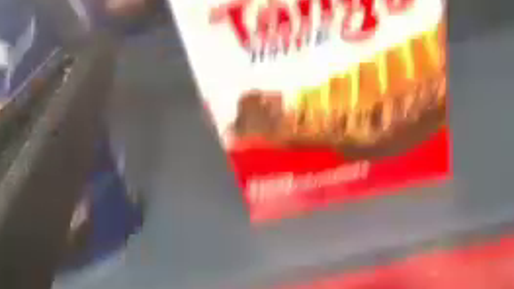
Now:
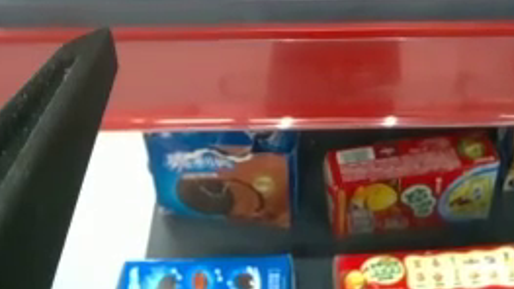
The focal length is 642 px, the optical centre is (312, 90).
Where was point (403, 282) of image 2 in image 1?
out of view
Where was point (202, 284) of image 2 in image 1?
out of view
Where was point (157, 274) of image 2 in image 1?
out of view
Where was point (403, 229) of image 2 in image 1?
out of view
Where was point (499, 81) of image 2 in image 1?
out of view
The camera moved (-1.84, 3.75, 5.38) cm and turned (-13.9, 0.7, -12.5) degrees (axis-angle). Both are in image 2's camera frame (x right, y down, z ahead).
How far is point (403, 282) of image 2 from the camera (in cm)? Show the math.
In image 1: out of view, so can't triangulate
Depth ≈ 50.3 cm
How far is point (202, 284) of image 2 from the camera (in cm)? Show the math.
In image 1: out of view, so can't triangulate
Depth ≈ 50.3 cm
